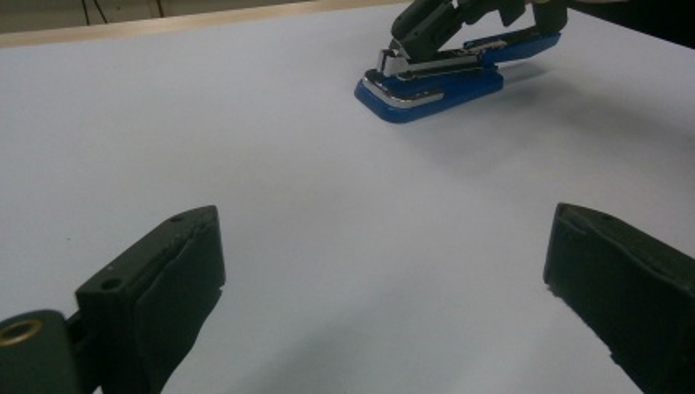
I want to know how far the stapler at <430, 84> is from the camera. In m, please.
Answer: 0.273 m
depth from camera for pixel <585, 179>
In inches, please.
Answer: 9.4 in
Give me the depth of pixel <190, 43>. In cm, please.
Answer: 32.0 cm
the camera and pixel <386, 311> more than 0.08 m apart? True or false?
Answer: true
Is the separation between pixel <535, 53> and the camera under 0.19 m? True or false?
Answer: false
